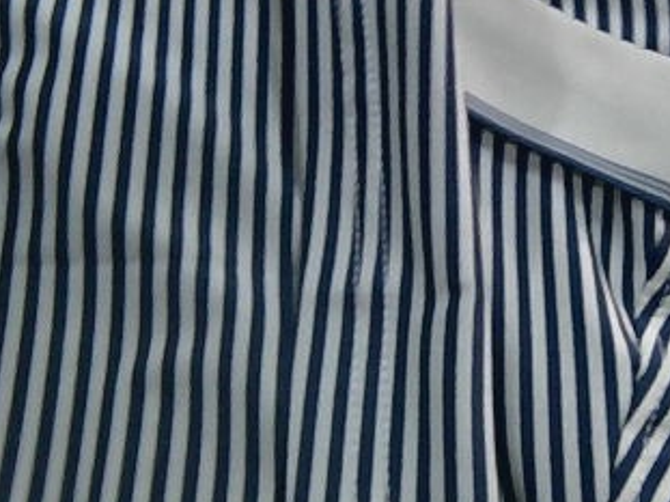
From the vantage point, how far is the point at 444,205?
22.0cm

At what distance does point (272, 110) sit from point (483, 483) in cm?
10.2

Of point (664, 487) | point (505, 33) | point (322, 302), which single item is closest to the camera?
point (664, 487)

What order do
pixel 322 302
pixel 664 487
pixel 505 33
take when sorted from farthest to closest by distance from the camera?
1. pixel 505 33
2. pixel 322 302
3. pixel 664 487

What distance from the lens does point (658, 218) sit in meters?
0.232

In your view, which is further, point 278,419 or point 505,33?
point 505,33

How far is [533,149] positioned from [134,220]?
94 mm

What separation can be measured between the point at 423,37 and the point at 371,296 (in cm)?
6.1

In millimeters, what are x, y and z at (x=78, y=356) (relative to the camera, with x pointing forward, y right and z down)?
(229, -55, 22)

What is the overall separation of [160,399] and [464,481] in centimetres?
6.7

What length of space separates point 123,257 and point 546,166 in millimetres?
101

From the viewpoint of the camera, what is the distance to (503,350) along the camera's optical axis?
22.2cm

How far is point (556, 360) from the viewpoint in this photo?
219 mm

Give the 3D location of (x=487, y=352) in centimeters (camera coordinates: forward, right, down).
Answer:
(21.6, 3.3, 2.2)

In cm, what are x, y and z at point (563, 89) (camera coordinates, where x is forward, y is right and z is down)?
(24.4, 5.7, -4.0)

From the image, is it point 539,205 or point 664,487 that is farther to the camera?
point 539,205

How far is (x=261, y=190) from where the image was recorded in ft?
0.784

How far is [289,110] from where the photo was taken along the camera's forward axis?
247 millimetres

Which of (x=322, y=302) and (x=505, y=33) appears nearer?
(x=322, y=302)

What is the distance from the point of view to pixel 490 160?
24.1 centimetres

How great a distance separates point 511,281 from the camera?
0.229m

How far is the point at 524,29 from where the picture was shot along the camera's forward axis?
9.87 inches

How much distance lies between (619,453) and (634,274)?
0.046m
